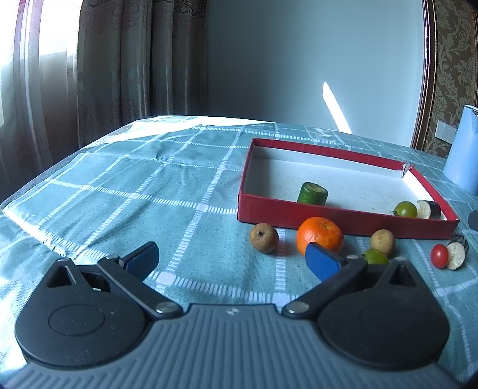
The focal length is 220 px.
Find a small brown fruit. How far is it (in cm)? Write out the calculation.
Pixel: (263, 237)
Endpoints: (250, 231), (277, 244)
Size in the image = sqrt((277 - 250)^2 + (244 - 231)^2) = 30 px
Actual size: about 2.5 cm
Distance = focal length * actual size / size in the image = 220 * 2.5 / 30 = 18.3 cm
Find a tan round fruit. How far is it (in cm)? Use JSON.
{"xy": [382, 239], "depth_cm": 17.4}
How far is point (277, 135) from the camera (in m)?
0.492
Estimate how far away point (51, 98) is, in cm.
51.2
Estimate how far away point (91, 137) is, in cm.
72.7
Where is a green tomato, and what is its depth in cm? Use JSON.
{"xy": [405, 208], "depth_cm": 21.2}
